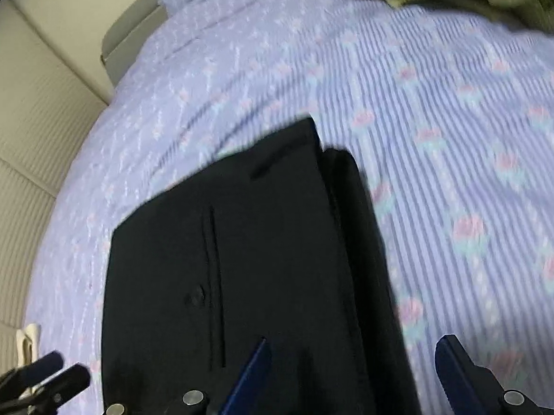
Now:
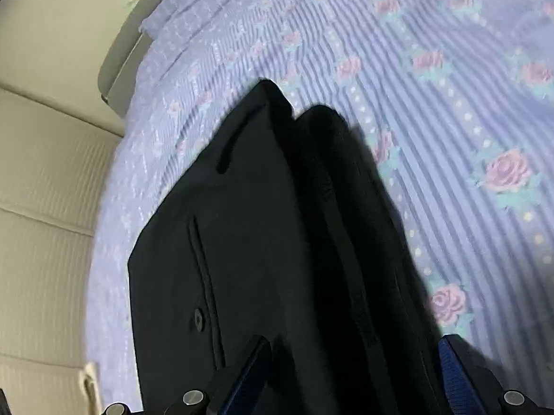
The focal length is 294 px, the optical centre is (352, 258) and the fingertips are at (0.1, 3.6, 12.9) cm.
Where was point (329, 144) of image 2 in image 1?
[343, 180]
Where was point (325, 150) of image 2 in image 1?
[339, 184]
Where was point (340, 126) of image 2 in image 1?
[352, 168]
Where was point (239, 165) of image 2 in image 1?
[277, 179]
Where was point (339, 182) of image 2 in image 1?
[346, 210]
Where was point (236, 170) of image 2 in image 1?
[274, 182]
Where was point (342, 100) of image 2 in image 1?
[354, 145]
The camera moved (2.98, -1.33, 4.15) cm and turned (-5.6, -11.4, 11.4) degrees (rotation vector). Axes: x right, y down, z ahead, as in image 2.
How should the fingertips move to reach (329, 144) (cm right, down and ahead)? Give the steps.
Match in image 1: (343, 180)
Lens distortion: small
Without the rotation = (343, 180) rotated by (5.6, 11.4, -11.4) degrees = (383, 145)
Parallax in x = 383 - 329 = 54 px
Pixels from centre = 383 - 352 = 31 px
Depth = (focal length * move right - pixels from centre * move ahead) / parallax = (294 * 2.98 - 31 * 4.15) / 54 = (876.12 - 128.65) / 54 = 747.47 / 54 = 13.8 cm
Right of the camera ≈ -1.1 cm
Down from the camera ≈ -5.7 cm
From the fingertips = (right, down, depth) - fingertips = (-1.1, -5.7, 13.8) - (0.1, 3.6, 12.9) = (-1.2, -9.3, 0.9) cm
If I closed now, would that point be between the fingertips? no
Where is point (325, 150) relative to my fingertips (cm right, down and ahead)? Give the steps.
Match in image 1: (339, 184)
Lens distortion: small
Without the rotation = (339, 184) rotated by (5.6, 11.4, -11.4) degrees = (380, 150)
Parallax in x = 380 - 325 = 55 px
Pixels from centre = 380 - 352 = 28 px
Depth = (focal length * move right - pixels from centre * move ahead) / parallax = (294 * 2.98 - 28 * 4.15) / 55 = (876.12 - 116.2) / 55 = 759.92 / 55 = 13.8 cm
Right of the camera ≈ -1.3 cm
Down from the camera ≈ -5.3 cm
From the fingertips = (right, down, depth) - fingertips = (-1.3, -5.3, 13.8) - (0.1, 3.6, 12.9) = (-1.4, -8.9, 0.9) cm
If I closed now, would that point be between the fingertips? no
